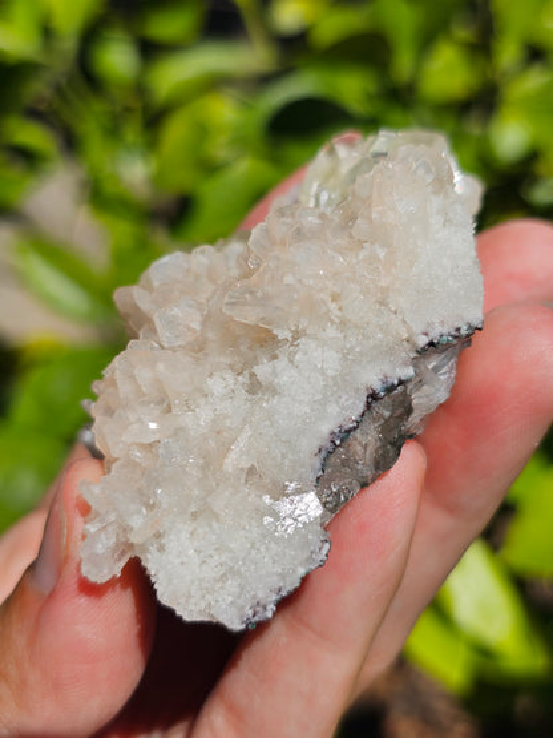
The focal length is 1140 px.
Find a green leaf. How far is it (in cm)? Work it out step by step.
Position in the image: (492, 612)
Endpoints: (460, 561), (532, 674)
Apparent size = sqrt((532 - 460)^2 + (674 - 561)^2) = 134 px
True size: about 3.5 cm
Depth = focal length * true size / apparent size = 1140 * 3.5 / 134 = 29.8 cm
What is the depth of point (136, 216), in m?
0.353
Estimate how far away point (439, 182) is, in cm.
24.5
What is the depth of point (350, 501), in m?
0.241
